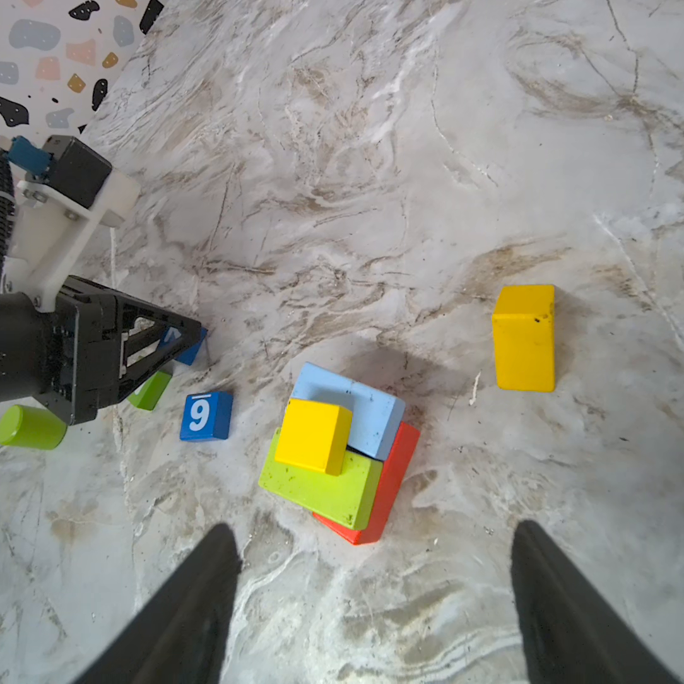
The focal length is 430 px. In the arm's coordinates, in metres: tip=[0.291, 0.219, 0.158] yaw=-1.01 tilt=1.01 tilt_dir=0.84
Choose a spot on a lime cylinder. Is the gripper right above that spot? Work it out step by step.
Lime cylinder: at (32, 427)
Spot straight below the gripper: (487, 543)
Gap right in the picture: about -0.349 m
Gap up in the picture: about 0.080 m
Picture right, in the arm's axes = (cos(yaw), sin(yaw)) = (cos(-1.01), sin(-1.01)) = (0.532, -0.847)
Picture up, in the arm's axes = (-sin(yaw), cos(yaw)) = (0.847, 0.532)
Move = gap right * picture right + gap up * picture up = -0.349 * (0.532, -0.847) + 0.080 * (0.847, 0.532) = (-0.118, 0.338) m
Target = tip + move = (0.291, 0.219) + (-0.118, 0.338) = (0.173, 0.557) m
Length of the move = sqrt((-0.118)^2 + 0.338^2) = 0.358 m
Lined up (within 0.02 m)? 0.358 >= 0.02, so no
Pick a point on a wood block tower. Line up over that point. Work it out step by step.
Wood block tower: at (341, 451)
Spot straight below the gripper: (487, 543)
Gap right in the picture: about -0.055 m
Gap up in the picture: about 0.037 m
Picture right, in the arm's axes = (cos(yaw), sin(yaw)) = (cos(-1.01), sin(-1.01)) = (0.532, -0.847)
Picture up, in the arm's axes = (-sin(yaw), cos(yaw)) = (0.847, 0.532)
Move = gap right * picture right + gap up * picture up = -0.055 * (0.532, -0.847) + 0.037 * (0.847, 0.532) = (0.002, 0.066) m
Target = tip + move = (0.291, 0.219) + (0.002, 0.066) = (0.293, 0.285) m
Length of the move = sqrt(0.002^2 + 0.066^2) = 0.066 m
Lined up before the move (within 0.02 m)? 0.066 >= 0.02, so no
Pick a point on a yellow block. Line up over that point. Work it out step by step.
Yellow block: at (524, 337)
Spot straight below the gripper: (487, 543)
Gap right in the picture: about 0.035 m
Gap up in the picture: about 0.087 m
Picture right, in the arm's axes = (cos(yaw), sin(yaw)) = (cos(-1.01), sin(-1.01)) = (0.532, -0.847)
Picture up, in the arm's axes = (-sin(yaw), cos(yaw)) = (0.847, 0.532)
Move = gap right * picture right + gap up * picture up = 0.035 * (0.532, -0.847) + 0.087 * (0.847, 0.532) = (0.092, 0.017) m
Target = tip + move = (0.291, 0.219) + (0.092, 0.017) = (0.383, 0.236) m
Length of the move = sqrt(0.092^2 + 0.017^2) = 0.094 m
Lined up before the move (within 0.02 m)? 0.094 >= 0.02, so no
